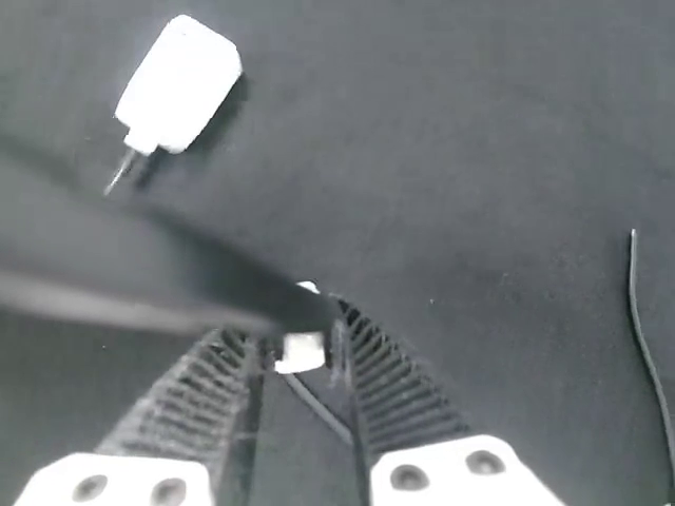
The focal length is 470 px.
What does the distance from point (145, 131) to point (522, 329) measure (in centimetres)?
20.2

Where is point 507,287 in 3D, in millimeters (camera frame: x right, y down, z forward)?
(80, 17, 235)

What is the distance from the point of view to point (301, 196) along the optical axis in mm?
231

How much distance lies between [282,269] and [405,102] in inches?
4.08

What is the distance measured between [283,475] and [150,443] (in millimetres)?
153

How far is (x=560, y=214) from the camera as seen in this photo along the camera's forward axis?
241 mm

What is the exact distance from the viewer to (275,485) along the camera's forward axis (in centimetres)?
21.8

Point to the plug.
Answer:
[301, 351]

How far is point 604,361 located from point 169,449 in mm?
223

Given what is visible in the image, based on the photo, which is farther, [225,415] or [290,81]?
[290,81]

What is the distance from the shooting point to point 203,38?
22.0 cm

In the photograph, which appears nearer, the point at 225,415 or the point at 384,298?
the point at 225,415

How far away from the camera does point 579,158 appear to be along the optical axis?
0.245 metres

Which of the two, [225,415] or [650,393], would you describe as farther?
[650,393]

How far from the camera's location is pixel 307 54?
9.26 inches

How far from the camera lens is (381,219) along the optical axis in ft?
0.765

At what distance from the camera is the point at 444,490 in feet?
0.243

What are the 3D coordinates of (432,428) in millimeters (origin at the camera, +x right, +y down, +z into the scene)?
(16, 32, 87)
